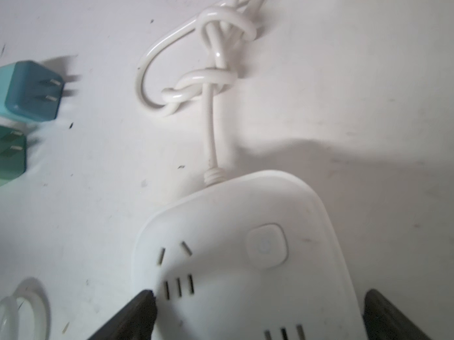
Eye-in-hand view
**Question:** If the white corded plug near (213, 23) tows the teal cube-shaped plastic plug near (26, 90) behind it, which way is the pair heading in the image, left or right?
**Answer:** right

**Question:** Would a sideways shift to the camera's left take the gripper toward or away from the teal cube-shaped plastic plug near (26, 90)?
**Answer:** toward

